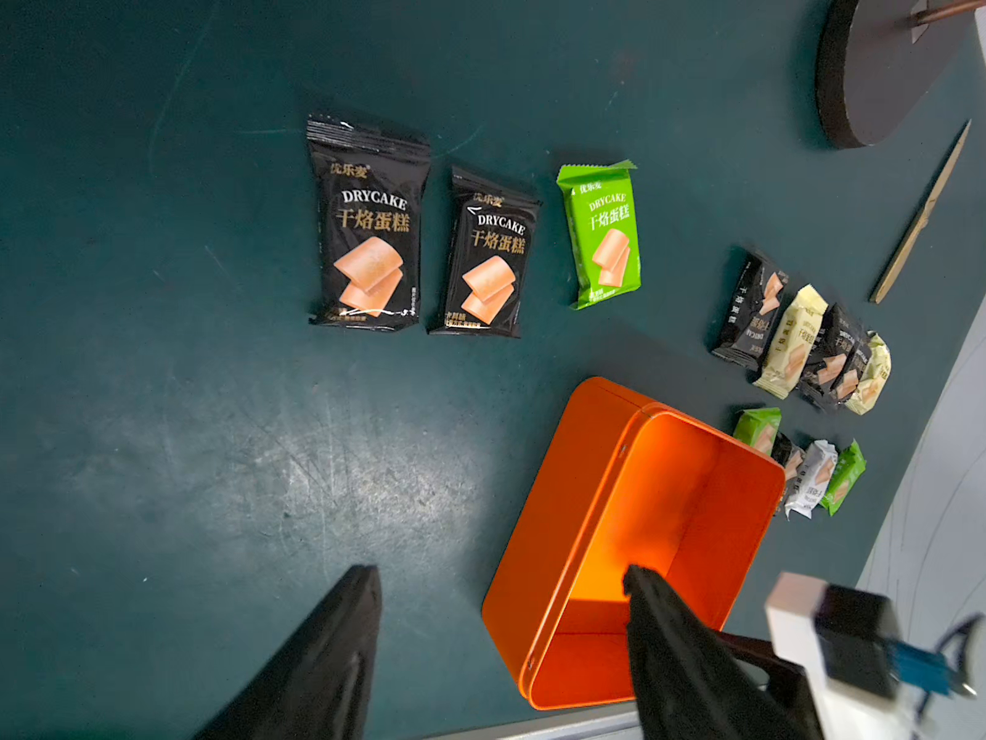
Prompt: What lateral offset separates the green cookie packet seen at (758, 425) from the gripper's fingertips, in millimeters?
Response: 220 mm to the right

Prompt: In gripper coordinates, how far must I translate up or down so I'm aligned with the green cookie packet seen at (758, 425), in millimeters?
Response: 121 mm down

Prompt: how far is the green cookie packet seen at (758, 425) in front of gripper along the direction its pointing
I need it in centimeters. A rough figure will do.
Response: 23 cm

